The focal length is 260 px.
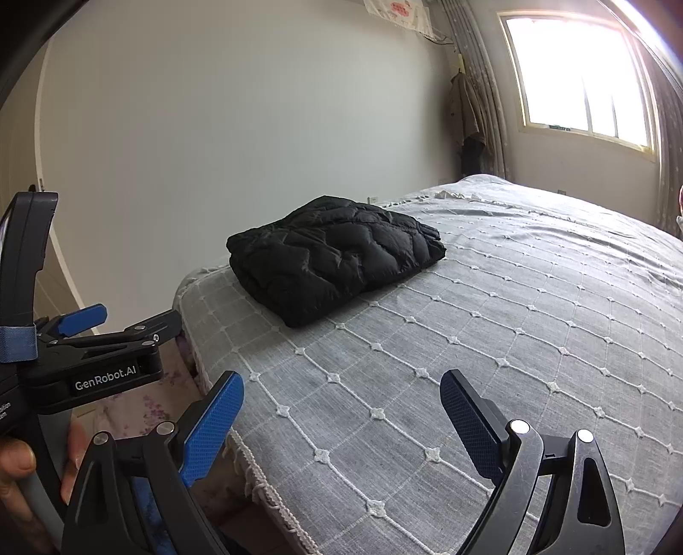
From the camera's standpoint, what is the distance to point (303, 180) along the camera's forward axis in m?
1.34

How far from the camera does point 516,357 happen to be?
274 mm

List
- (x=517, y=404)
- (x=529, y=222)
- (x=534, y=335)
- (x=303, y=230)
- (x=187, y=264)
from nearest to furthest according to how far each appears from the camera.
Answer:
1. (x=517, y=404)
2. (x=534, y=335)
3. (x=303, y=230)
4. (x=529, y=222)
5. (x=187, y=264)

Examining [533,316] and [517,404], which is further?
[533,316]

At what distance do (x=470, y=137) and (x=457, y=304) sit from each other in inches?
86.35

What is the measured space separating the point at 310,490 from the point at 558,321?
39.7 centimetres

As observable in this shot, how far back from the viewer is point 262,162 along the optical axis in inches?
45.65

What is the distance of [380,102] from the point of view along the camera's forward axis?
141.2cm

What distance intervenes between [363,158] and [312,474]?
1.70m

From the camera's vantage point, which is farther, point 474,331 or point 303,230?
point 303,230

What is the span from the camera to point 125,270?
897mm

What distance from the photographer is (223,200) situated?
1113 mm

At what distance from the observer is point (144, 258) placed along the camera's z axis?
95.0 cm

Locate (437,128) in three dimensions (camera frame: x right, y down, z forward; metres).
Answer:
(0.811, -1.450, 1.819)

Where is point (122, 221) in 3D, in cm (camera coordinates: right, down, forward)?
(-95.7, -33.0, 80.9)

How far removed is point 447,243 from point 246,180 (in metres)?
1.03

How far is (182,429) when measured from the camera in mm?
70

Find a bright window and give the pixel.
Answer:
(585, 81)
